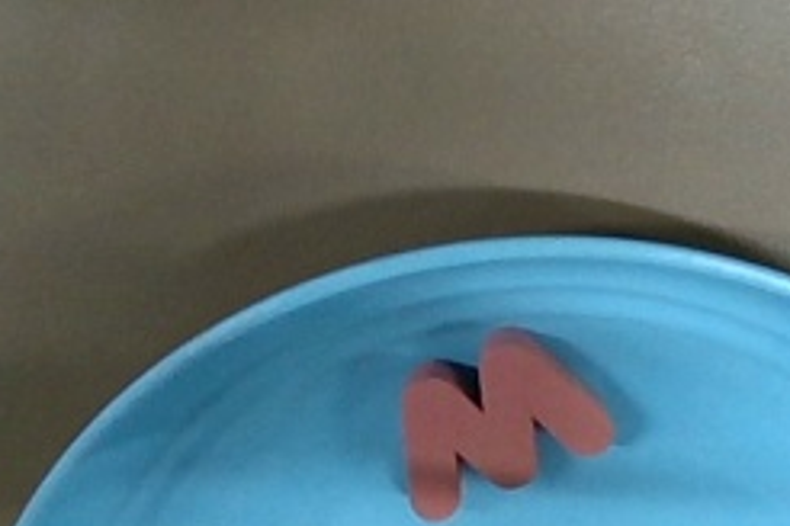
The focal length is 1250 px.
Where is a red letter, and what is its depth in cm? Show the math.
Position in the image: (499, 428)
Opposite edges: (406, 453), (580, 378)
Span in pixels = √((580 − 406)² + (453 − 378)²) = 189 px
Actual span ≈ 3.2 cm
Distance from the camera = focal length × actual span / span in pixels = 1250 × 3.2 / 189 = 21.2 cm
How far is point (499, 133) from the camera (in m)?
0.203
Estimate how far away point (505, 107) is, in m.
0.202
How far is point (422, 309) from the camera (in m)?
0.197
